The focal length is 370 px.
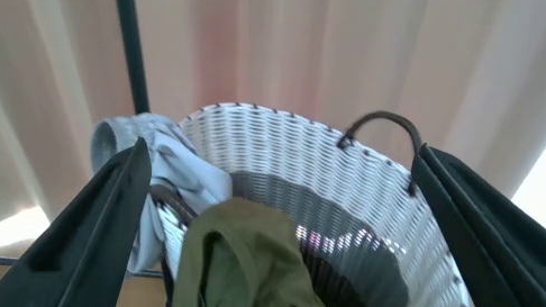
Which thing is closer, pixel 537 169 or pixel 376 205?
pixel 376 205

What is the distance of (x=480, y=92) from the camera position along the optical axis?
2.278 feet

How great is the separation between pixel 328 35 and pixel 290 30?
72 mm

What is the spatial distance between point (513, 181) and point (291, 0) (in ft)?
1.98

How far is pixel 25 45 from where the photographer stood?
0.62 meters

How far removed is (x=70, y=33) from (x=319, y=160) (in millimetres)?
493

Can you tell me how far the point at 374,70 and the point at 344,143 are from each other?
22.0 centimetres

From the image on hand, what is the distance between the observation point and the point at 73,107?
72.7cm

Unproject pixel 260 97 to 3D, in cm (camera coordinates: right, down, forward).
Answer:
(-2.8, -11.6, 76.6)

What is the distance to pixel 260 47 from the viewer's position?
2.324 feet

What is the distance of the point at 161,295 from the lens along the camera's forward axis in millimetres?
752

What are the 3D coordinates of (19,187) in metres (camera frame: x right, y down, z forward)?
(-0.601, 0.079, 0.829)

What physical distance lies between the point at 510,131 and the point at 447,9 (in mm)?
285

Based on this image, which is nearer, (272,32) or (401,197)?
(401,197)

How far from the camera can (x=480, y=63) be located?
66.4 cm

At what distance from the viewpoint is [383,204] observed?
0.54m

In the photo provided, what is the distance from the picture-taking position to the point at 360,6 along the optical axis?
655 mm

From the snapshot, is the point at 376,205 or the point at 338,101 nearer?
the point at 376,205

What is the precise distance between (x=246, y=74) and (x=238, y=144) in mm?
147

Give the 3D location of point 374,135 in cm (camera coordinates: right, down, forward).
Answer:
(20.7, -3.6, 76.3)

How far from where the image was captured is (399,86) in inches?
28.05
